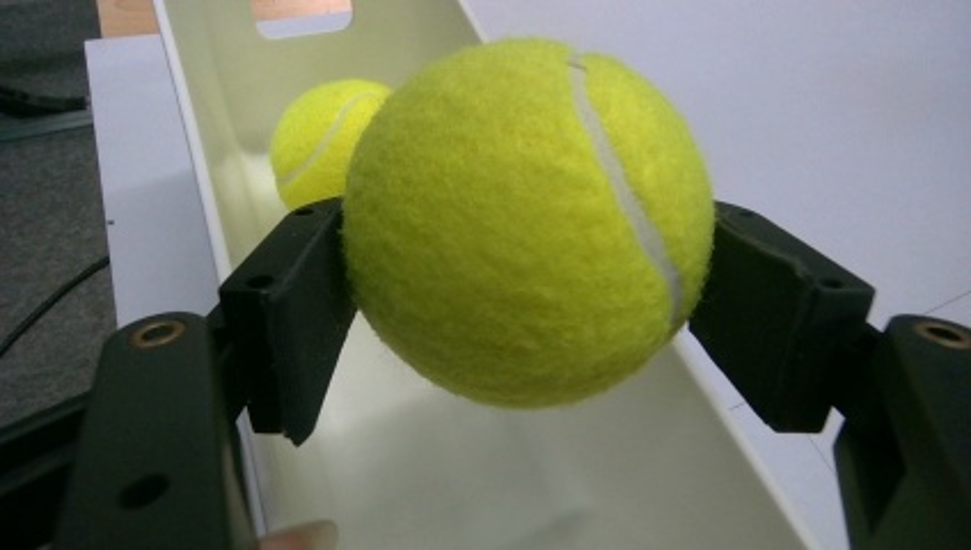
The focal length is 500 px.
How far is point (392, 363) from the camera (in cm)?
20.6
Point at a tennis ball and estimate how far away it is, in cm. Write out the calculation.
Position in the image: (326, 120)
Opposite edges: (288, 205), (345, 80)
Size in pixels = sqrt((345 - 288)^2 + (205 - 80)^2) = 137 px
True size ≈ 5.3 cm
Distance from the camera = focal length * true size / size in pixels = 500 * 5.3 / 137 = 19.3 cm
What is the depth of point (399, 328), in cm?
8.4
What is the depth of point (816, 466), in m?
0.21
